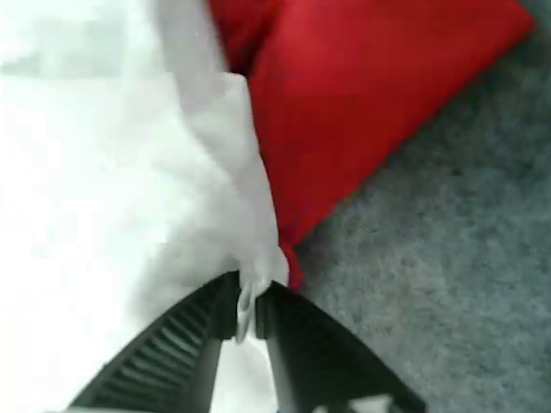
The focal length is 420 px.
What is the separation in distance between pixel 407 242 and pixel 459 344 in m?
0.04

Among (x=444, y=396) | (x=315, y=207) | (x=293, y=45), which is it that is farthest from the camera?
(x=444, y=396)

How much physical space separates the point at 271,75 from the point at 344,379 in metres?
0.09

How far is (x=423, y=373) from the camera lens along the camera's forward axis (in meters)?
0.17

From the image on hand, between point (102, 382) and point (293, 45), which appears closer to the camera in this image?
point (102, 382)

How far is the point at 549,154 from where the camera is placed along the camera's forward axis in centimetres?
14.3

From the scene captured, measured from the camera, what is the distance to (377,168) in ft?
0.52

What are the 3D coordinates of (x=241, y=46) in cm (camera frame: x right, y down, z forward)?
(-1.2, -5.4, 14.3)

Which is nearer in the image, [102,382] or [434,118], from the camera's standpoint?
[102,382]

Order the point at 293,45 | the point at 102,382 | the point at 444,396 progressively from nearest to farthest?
the point at 102,382 < the point at 293,45 < the point at 444,396

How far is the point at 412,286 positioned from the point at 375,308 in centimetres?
1.7

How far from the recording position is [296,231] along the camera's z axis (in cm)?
15.1

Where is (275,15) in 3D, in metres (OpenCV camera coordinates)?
(0.000, -0.060, 0.133)

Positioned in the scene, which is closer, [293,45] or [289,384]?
[289,384]

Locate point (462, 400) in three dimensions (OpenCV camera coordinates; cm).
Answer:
(7.4, 7.6, 16.5)

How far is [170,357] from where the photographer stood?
3.59 inches

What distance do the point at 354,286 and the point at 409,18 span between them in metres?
0.10

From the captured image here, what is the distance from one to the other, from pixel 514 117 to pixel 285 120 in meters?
0.08

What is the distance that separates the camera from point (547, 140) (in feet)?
0.47

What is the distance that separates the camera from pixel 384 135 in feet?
0.44

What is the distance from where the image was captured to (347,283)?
169mm

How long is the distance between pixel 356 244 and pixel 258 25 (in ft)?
0.29

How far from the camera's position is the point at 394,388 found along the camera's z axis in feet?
0.27
